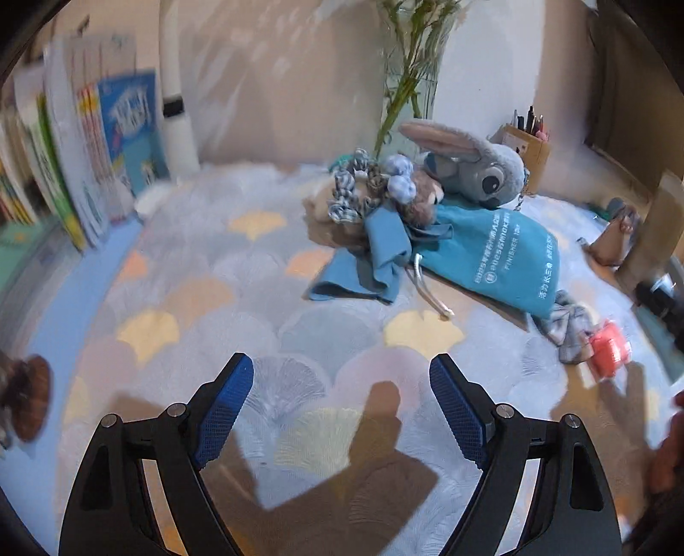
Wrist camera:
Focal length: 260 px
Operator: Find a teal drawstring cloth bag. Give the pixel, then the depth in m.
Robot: (496, 256), 0.176 m
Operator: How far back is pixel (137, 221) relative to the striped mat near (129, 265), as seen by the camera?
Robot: Not in this picture
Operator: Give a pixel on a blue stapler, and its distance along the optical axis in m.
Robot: Not in the image
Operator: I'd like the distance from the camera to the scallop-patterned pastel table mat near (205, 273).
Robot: 0.188 m
